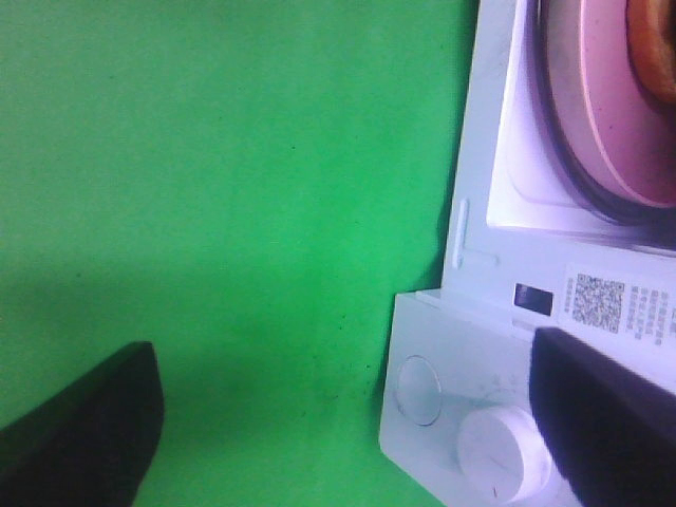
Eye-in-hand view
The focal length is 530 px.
Which ways, and how much each, should the gripper shift so its fingertips land on the round button at x=417, y=389? For the tool tip to get to the round button at x=417, y=389, move it 45 millimetres right, 106 millimetres down and 132 millimetres forward.
Am I to the right of the white knob at x=506, y=449, meaning I should slide left? Return a boolean. false
Q: in the end effector's frame, how should the end effector translate to align with the burger at x=655, y=41? In the wrist camera view, aligning the jaws with the burger at x=655, y=41 takes a move of 176 millimetres right and 67 millimetres up.
So how far away from us is the white knob at x=506, y=449 in this picture? Seen from the camera, the white knob at x=506, y=449 lies at a depth of 213 millimetres.
How much reach is still needed along the approach axis to get level with the burger at x=655, y=41? Along the gripper's pointing direction, the burger at x=655, y=41 lies ahead of the fingertips by 202 millimetres.
Which vertical way does the arm shift, in its camera's picture, to aim straight at the white knob at x=506, y=449? In the camera picture, the jaws need to travel toward the white knob at x=506, y=449 by going down.
